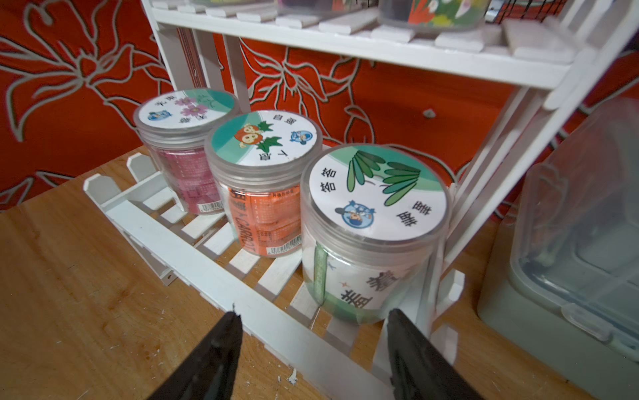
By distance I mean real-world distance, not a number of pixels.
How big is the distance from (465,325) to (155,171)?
404mm

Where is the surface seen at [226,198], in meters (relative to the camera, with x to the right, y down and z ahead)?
(-0.060, 0.002, 0.154)

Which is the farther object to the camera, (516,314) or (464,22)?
(516,314)

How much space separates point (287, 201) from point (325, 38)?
0.093 m

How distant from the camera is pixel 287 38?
13.9 cm

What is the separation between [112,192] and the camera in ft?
0.699

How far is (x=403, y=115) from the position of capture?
41.5 cm

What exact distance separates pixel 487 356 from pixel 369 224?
281 mm

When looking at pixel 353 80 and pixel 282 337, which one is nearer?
pixel 282 337

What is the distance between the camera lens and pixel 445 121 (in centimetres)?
38.3

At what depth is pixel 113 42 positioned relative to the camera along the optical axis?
1.617 feet

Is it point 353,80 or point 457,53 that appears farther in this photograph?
point 353,80

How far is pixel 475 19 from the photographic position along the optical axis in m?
0.108

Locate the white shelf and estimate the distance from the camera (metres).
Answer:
(193, 249), 0.183 metres

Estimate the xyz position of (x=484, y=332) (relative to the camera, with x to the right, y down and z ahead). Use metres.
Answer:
(0.213, 0.158, 0.276)

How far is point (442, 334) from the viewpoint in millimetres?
122

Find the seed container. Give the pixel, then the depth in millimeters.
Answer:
(373, 207), 115 millimeters

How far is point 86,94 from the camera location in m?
0.485

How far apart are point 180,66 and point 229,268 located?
19.4 centimetres
